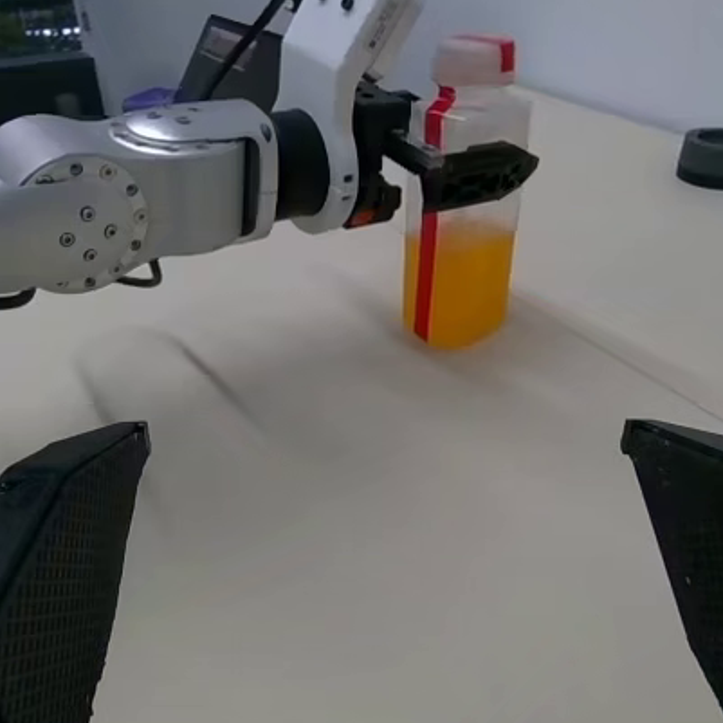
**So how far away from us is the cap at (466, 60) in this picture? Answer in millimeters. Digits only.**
320

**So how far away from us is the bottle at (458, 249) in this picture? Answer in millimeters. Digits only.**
375

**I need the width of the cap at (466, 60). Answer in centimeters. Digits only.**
2.3

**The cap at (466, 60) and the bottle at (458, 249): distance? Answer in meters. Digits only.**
0.094

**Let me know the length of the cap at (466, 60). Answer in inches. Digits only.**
1.4

